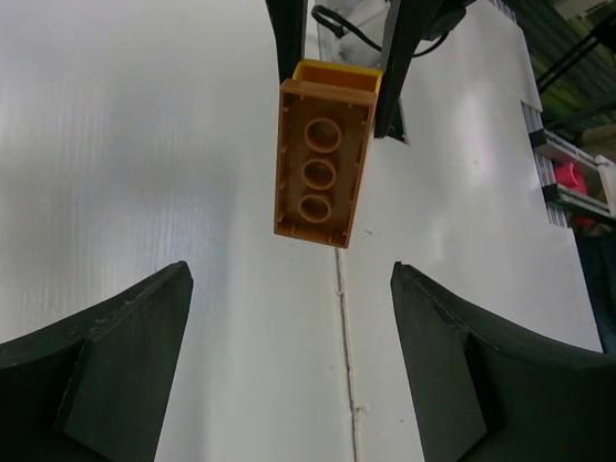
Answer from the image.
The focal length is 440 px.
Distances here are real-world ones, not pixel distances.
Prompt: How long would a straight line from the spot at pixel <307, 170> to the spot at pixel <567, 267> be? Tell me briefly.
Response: Just about 29.5 inches.

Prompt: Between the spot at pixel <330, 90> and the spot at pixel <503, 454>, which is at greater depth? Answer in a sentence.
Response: It would be the spot at pixel <330, 90>.

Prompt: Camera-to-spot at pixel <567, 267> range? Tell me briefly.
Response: 29.6 inches, roughly.

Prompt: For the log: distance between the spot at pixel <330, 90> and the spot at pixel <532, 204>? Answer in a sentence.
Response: The distance is about 27.1 inches.

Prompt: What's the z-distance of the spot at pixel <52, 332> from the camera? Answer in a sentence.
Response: The spot at pixel <52, 332> sits about 3.5 inches away.

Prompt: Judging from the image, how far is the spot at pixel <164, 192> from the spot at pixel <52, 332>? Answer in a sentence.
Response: My estimate is 9.2 inches.

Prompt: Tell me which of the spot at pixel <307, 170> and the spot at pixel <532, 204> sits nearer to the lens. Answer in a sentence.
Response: It's the spot at pixel <307, 170>.

